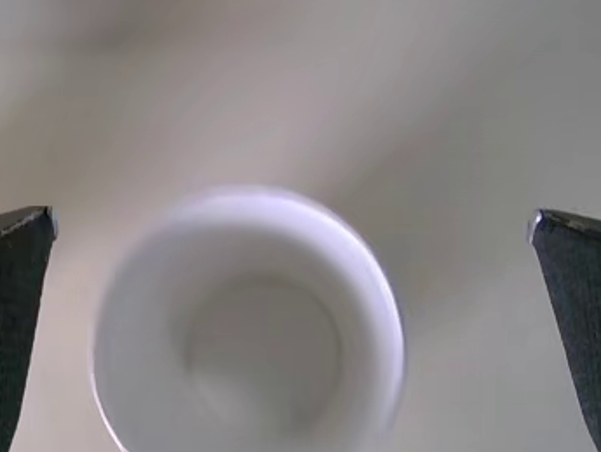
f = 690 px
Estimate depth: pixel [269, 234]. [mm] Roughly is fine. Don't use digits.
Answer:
One hundred eighty millimetres
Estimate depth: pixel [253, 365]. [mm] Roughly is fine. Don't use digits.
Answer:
Two hundred twenty-nine millimetres
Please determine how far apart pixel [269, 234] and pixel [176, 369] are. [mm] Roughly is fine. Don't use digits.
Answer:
Seventy-two millimetres
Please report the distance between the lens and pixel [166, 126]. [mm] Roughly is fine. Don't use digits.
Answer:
Two hundred fifty-five millimetres
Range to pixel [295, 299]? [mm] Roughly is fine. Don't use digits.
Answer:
Two hundred thirty-five millimetres
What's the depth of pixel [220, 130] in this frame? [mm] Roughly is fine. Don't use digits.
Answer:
Two hundred fifty-four millimetres
